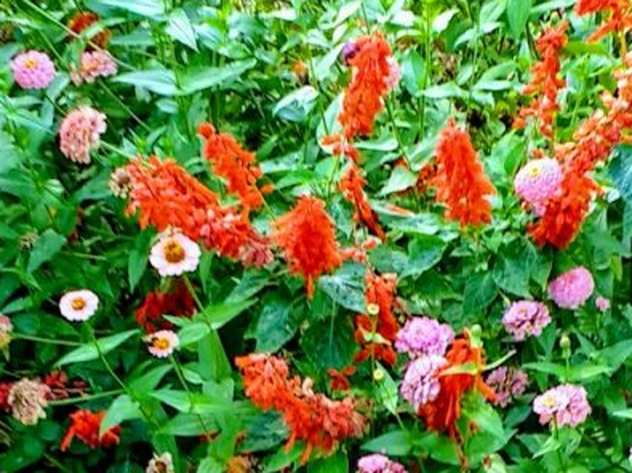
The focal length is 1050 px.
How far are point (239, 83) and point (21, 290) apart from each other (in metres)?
0.50

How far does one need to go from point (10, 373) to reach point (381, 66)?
0.81 meters

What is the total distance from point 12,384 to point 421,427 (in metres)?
0.67

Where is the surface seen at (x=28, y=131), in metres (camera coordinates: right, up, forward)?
(-0.44, 0.16, 1.65)

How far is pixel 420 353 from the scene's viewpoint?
1.35 meters

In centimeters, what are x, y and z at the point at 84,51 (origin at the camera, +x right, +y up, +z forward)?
(-39, 31, 181)

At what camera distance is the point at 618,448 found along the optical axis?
53.1 inches

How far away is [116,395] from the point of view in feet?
5.23

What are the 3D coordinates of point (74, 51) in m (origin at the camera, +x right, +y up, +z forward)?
(-0.39, 0.30, 1.75)

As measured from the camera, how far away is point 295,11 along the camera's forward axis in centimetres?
177

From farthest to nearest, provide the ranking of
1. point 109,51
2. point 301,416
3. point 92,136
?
point 109,51
point 92,136
point 301,416

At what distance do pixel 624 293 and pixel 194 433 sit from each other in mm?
707

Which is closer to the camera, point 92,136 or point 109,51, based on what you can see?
point 92,136

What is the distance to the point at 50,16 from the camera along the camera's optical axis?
5.71 feet

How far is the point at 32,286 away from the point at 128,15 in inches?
20.0

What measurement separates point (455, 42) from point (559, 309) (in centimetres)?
56

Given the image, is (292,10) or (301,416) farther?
(292,10)

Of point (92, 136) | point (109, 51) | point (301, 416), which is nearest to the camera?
point (301, 416)

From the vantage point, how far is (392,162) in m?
1.82

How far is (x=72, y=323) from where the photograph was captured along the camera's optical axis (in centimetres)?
171

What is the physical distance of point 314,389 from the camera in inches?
57.4

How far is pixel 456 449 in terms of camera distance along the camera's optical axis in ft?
4.35
